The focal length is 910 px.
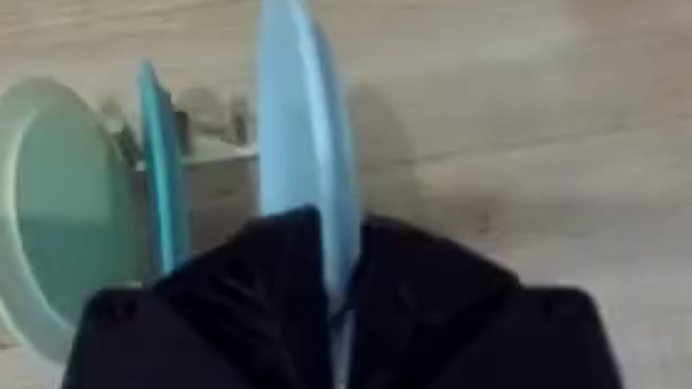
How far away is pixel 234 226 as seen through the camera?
421mm

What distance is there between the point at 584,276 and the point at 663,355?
0.168 feet

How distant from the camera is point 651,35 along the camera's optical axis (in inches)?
18.04

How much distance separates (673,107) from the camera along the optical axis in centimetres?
45.2

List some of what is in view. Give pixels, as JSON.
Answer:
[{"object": "light blue plate", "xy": [288, 107]}]

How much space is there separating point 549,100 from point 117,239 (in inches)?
8.61

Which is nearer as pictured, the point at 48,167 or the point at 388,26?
the point at 48,167

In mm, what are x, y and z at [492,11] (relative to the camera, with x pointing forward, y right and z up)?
(453, 73, 92)

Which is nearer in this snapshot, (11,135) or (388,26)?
(11,135)

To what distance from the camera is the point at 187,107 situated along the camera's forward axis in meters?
0.429

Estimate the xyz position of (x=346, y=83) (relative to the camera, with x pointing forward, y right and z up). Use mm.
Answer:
(441, 0, 55)

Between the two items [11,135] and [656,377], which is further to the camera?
[656,377]

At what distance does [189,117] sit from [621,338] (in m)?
0.226

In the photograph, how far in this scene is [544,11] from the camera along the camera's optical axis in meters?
0.456

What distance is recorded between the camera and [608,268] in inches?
17.07

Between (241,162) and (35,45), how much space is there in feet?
0.376

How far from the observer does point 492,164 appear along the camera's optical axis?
17.25 inches

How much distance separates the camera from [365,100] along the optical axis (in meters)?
0.440
